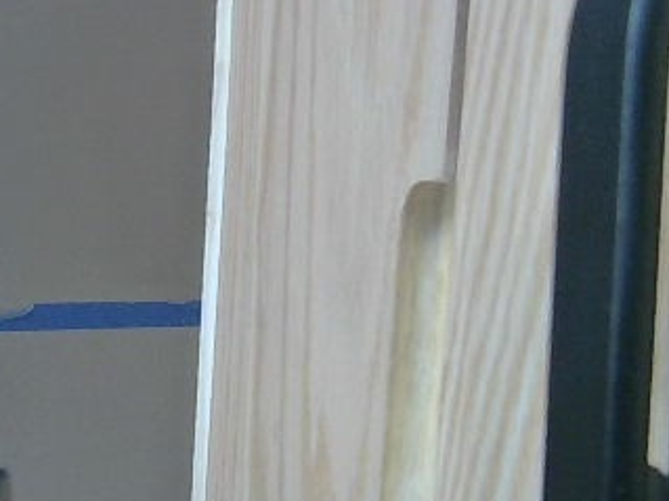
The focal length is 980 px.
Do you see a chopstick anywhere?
no
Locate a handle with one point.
[596, 393]
